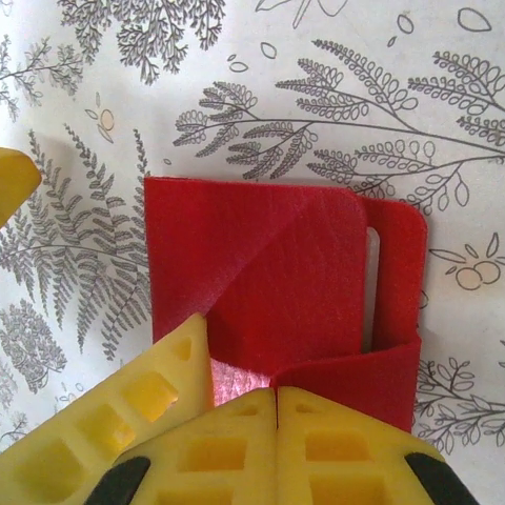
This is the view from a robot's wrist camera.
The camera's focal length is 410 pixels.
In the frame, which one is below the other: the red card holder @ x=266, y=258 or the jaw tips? The jaw tips appear below the red card holder @ x=266, y=258 in the frame.
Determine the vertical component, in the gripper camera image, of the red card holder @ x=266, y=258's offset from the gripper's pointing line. Shift 2.8 centimetres up to line up.
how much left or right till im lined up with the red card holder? Should be 0.2 centimetres left.
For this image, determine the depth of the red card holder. 10.1 centimetres from the camera.
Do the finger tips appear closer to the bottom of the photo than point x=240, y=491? No.
